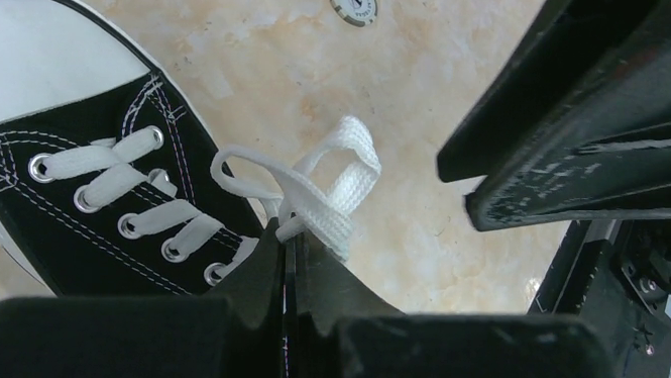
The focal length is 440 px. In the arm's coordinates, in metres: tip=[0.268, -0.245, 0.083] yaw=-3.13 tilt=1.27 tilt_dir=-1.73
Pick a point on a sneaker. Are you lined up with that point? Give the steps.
Sneaker: pixel (79, 145)
Spot straight below the gripper: (221, 256)
Offset right in the picture: about -0.070 m
Offset up in the picture: about 0.026 m
Picture right, in the arm's axes = (cos(yaw), sin(yaw)) = (cos(-3.13), sin(-3.13)) = (-1.000, -0.012)
Picture up, in the arm's axes = (-sin(yaw), cos(yaw)) = (0.012, -1.000)
Move = offset right * picture right + offset up * picture up = -0.070 * (-1.000, -0.012) + 0.026 * (0.012, -1.000) = (0.070, -0.025) m
Goal = tip + move = (0.268, -0.245) + (0.070, -0.025) = (0.338, -0.270) m
Distance to move = sqrt(0.070^2 + (-0.025)^2) = 0.074 m
Lined up (within 0.02 m)? 0.074 >= 0.02, so no
